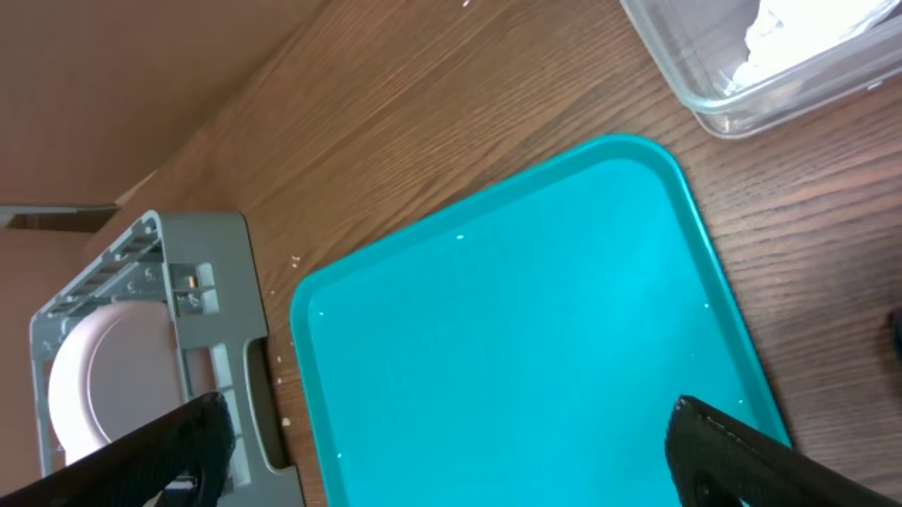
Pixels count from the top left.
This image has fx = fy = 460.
**Question:** Report the distance the white tissue at column 799, row 27 lies ahead of the fingertips along the gripper's heading. Reply in plain English.
**Answer:** Looking down the gripper's axis, the fingertips are behind the white tissue at column 799, row 27 by 200mm.

**Question:** Report the distance the teal tray at column 509, row 335 lies ahead of the fingertips along the gripper's heading. Reply in plain English.
**Answer:** The remaining forward travel before the fingers are even with the teal tray at column 509, row 335 is 239mm.

**Question:** If I wanted my jaws lined up with the teal tray at column 509, row 335, how far would I slide sideways? Reply in plain English.
**Answer:** The sideways correction needed to align the end effector with the teal tray at column 509, row 335 is 49mm to the right.

**Question:** In order to align with the white tissue at column 799, row 27, should the arm translate left or right? Reply in plain English.
**Answer:** Compared with the jaws, the white tissue at column 799, row 27 is off to the right.

